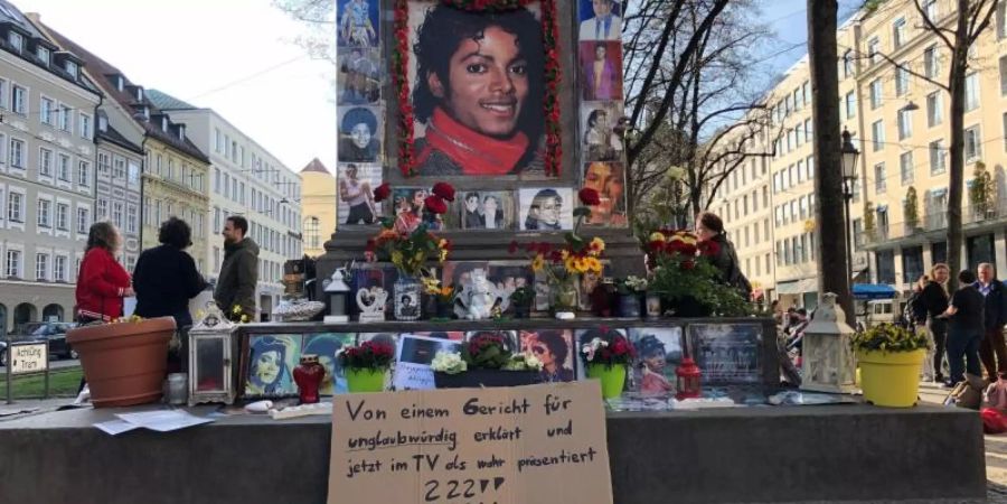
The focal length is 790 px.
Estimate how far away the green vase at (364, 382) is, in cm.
527.3
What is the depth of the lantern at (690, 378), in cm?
550.8
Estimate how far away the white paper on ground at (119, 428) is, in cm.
462.1
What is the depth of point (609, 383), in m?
5.547
